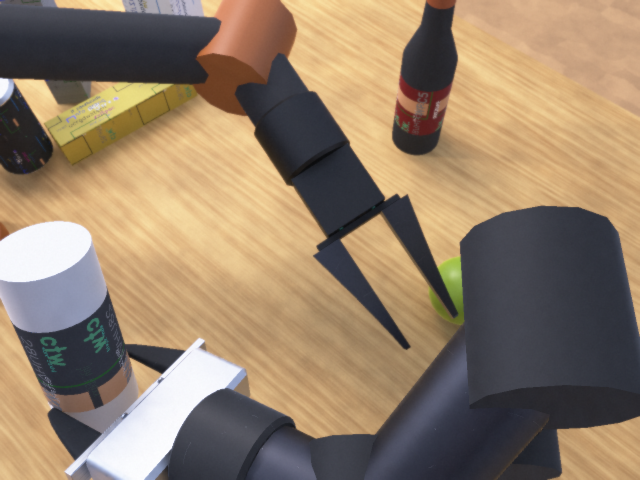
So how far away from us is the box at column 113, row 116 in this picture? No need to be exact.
The box at column 113, row 116 is at a depth of 30 inches.
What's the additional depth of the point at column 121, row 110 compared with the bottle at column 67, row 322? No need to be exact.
From the viewpoint, the point at column 121, row 110 is farther than the bottle at column 67, row 322 by approximately 16 inches.
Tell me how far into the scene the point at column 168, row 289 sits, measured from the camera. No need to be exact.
The distance from the camera to the point at column 168, row 289 is 27 inches.
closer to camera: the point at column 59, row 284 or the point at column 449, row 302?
In the comparison between the point at column 59, row 284 and the point at column 449, row 302, the closer to the camera is the point at column 59, row 284.
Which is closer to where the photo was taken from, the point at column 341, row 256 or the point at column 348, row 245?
Between the point at column 341, row 256 and the point at column 348, row 245, the one that comes first in depth is the point at column 341, row 256.
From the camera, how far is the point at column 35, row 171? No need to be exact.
The point at column 35, row 171 appears at a camera distance of 30 inches.
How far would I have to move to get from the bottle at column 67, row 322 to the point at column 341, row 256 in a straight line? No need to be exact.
The bottle at column 67, row 322 and the point at column 341, row 256 sit about 10 inches from each other.
